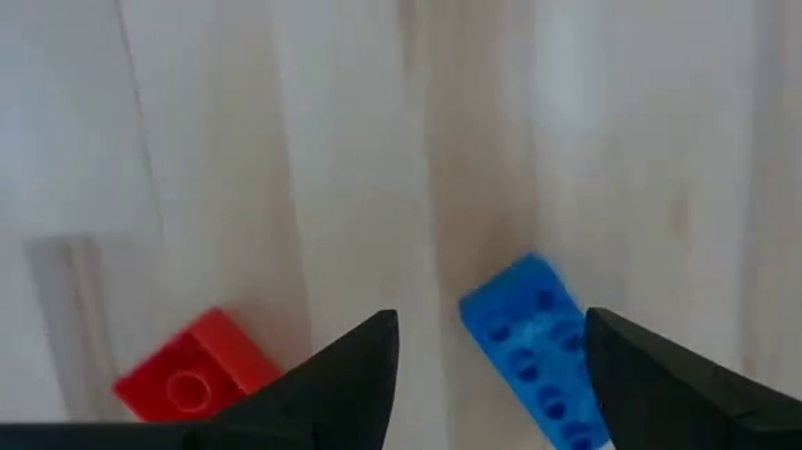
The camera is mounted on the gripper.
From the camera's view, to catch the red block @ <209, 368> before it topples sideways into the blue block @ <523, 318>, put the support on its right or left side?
Right
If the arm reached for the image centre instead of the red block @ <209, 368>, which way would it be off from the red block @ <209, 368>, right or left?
Right
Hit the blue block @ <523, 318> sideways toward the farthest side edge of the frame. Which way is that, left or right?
Left
